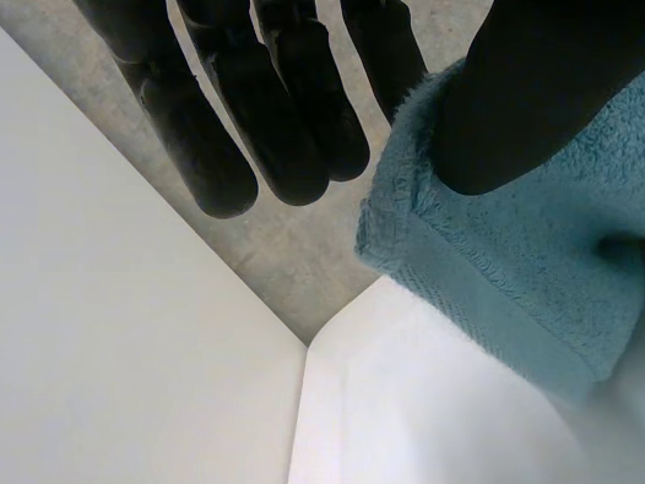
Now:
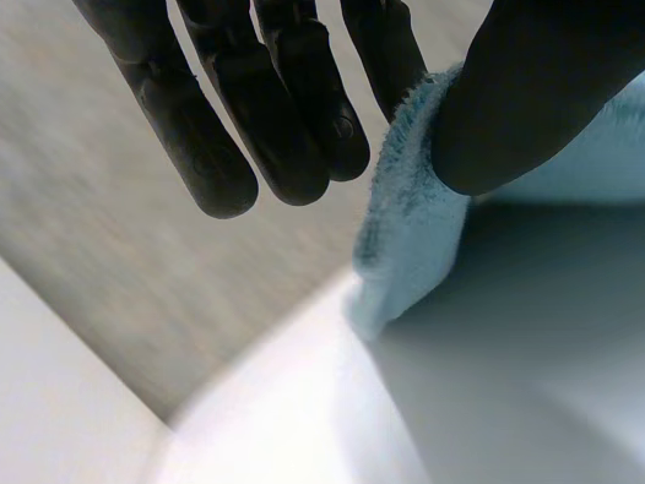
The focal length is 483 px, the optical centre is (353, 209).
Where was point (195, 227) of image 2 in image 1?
[336, 196]
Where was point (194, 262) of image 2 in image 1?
[334, 229]
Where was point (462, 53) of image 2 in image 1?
hidden
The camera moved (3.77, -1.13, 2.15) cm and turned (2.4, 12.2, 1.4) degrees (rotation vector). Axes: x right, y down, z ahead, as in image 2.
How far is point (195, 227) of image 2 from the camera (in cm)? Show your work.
In image 1: (336, 196)
Lens distortion: small
Corrected for the turn = (336, 196) rotated by (-2.4, -12.2, -1.4) degrees = (231, 218)
Parallax in x = 231 - 195 = 36 px
Pixels from centre = 231 - 353 = -122 px
Depth = (focal length * move right - pixels from centre * move ahead) / parallax = (483 * 3.77 - (-122) * 2.15) / 36 = (1820.91 - (-262.3)) / 36 = 2083.21 / 36 = 57.9 cm
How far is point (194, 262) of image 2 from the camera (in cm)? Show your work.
In image 1: (334, 229)
Lens distortion: small
Corrected for the turn = (334, 229) rotated by (-2.4, -12.2, -1.4) degrees = (229, 252)
Parallax in x = 229 - 194 = 35 px
Pixels from centre = 229 - 353 = -124 px
Depth = (focal length * move right - pixels from centre * move ahead) / parallax = (483 * 3.77 - (-124) * 2.15) / 35 = (1820.91 - (-266.6)) / 35 = 2087.51 / 35 = 59.6 cm
